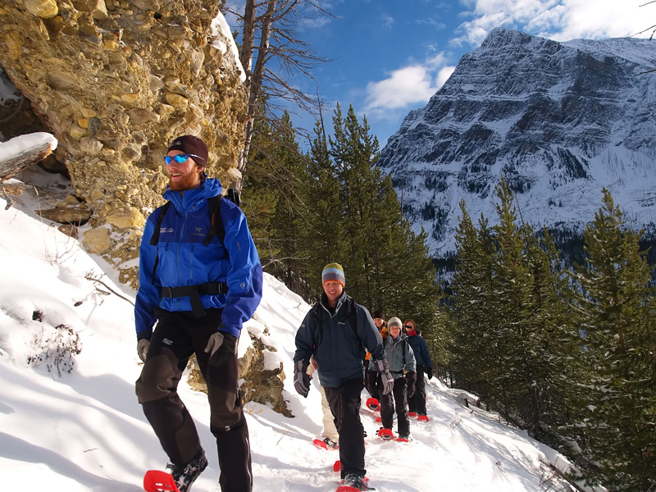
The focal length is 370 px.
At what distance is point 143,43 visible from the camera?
563cm

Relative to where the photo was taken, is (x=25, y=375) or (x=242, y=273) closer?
(x=242, y=273)

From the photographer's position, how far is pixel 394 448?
495cm

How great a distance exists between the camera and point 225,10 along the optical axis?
29.5 feet

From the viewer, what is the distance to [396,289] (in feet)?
61.7

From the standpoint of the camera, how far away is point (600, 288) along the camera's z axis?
14.4 metres

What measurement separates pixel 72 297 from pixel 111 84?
10.1 ft

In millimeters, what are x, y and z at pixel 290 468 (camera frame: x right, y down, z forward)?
(-359, 2142, 3561)

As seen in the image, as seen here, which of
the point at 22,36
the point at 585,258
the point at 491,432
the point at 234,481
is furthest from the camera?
the point at 585,258

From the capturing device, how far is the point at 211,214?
7.61 feet

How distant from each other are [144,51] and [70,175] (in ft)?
7.16

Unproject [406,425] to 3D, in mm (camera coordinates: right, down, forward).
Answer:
(1212, 2785, 5727)

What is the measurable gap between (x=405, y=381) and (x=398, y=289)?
12767mm

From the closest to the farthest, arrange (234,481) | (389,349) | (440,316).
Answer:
(234,481), (389,349), (440,316)

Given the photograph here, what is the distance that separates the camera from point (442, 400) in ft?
48.0

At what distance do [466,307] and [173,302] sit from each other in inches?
958

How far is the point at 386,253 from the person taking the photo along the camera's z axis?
18688 millimetres

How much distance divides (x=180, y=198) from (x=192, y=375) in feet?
10.1

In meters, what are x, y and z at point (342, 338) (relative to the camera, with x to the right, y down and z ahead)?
(0.14, 0.91, 3.66)

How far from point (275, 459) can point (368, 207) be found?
610 inches

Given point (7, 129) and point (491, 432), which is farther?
point (491, 432)

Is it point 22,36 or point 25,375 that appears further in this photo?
point 22,36

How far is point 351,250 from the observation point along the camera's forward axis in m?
17.8
